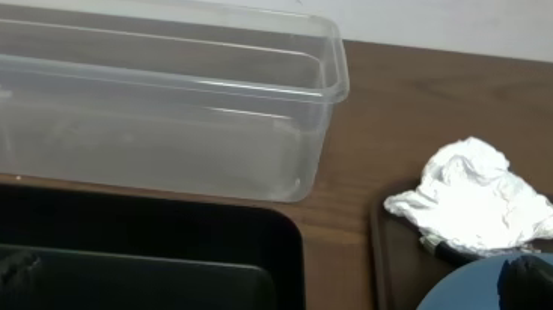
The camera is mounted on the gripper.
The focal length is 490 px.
Which side edge of the image, left or right, would the tissue at (473, 206) reach if pushed sideways along the longest route out? -> left
If I pad the canvas so the black tray at (172, 280) ends up centred, which side needs the extra padding, right or left? -> left
When laying out callouts, which side of the tissue at (473, 206), right or left, is farther from the gripper? -> right
